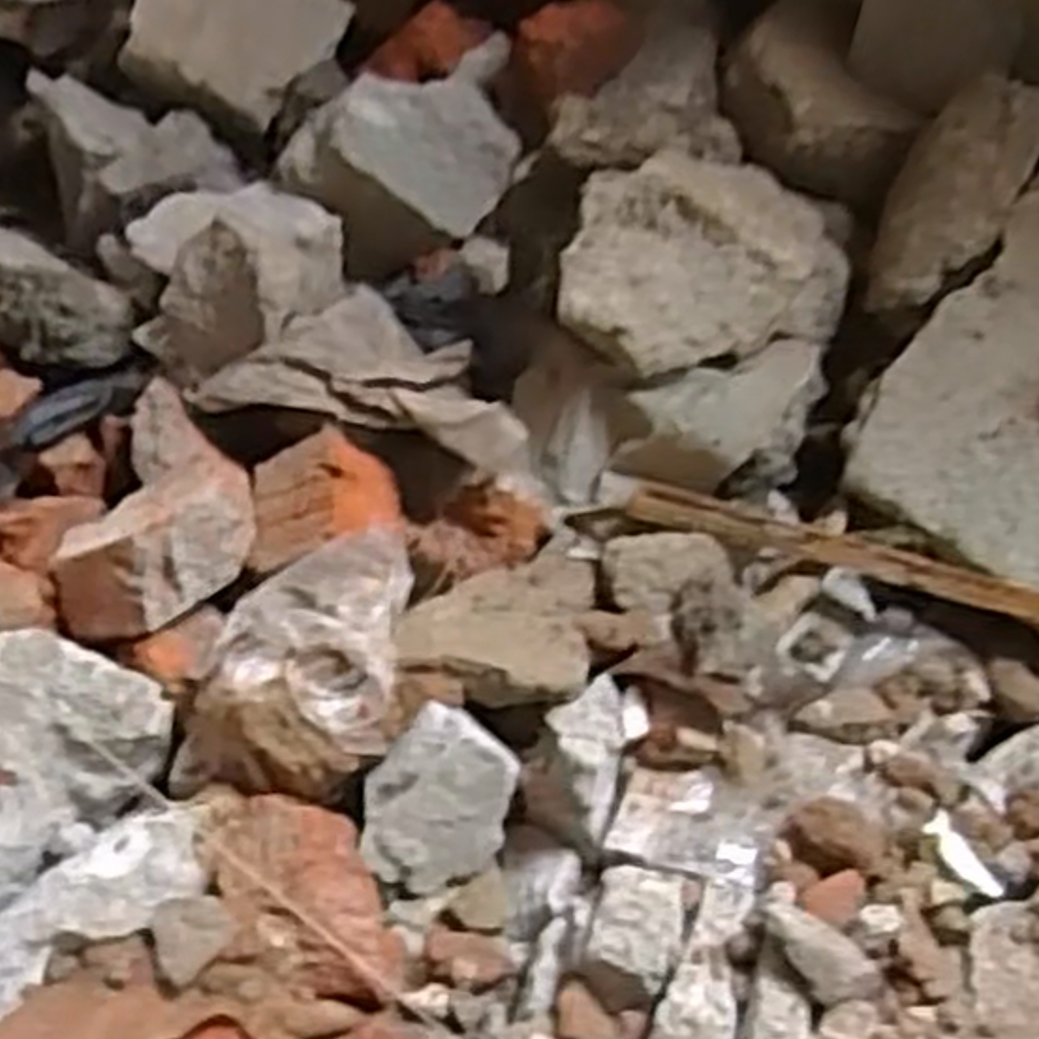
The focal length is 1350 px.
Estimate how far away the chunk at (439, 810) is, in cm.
52.5
